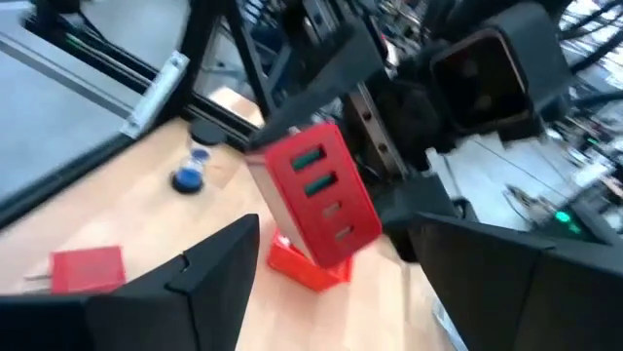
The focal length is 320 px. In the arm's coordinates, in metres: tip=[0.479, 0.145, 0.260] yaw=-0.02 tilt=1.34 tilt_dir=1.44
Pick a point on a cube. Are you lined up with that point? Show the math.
Cube: at (321, 199)
Spot straight below the gripper: (341, 228)
Error right in the image ≈ -0.011 m
Error up in the image ≈ 0.000 m
Image right, in the arm's axes = (cos(yaw), sin(yaw)) = (cos(-0.02), sin(-0.02)) = (1.000, -0.020)
Image up, in the arm's axes = (-sin(yaw), cos(yaw)) = (0.020, 1.000)
Move = error right * image right + error up * image up = -0.011 * (1.000, -0.020) + 0.000 * (0.020, 1.000) = (-0.011, 0.000) m
Target = tip + move = (0.479, 0.145) + (-0.011, 0.000) = (0.468, 0.145) m
Distance to move = sqrt((-0.011)^2 + 0.000^2) = 0.011 m
Lined up (within 0.02 m)? 0.011 < 0.02, so yes
